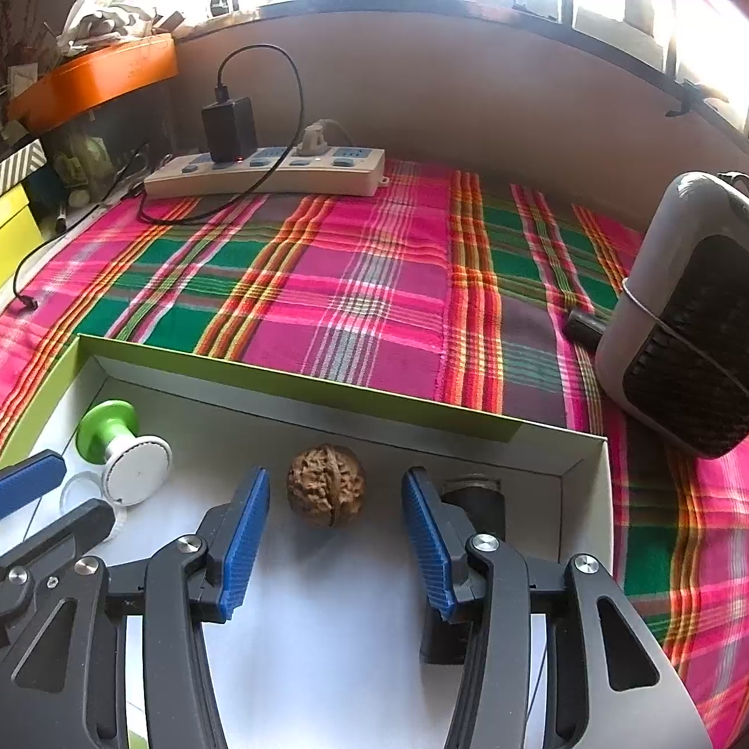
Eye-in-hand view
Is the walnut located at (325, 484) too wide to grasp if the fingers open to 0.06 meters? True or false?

false

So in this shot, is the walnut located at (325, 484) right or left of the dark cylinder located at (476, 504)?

left

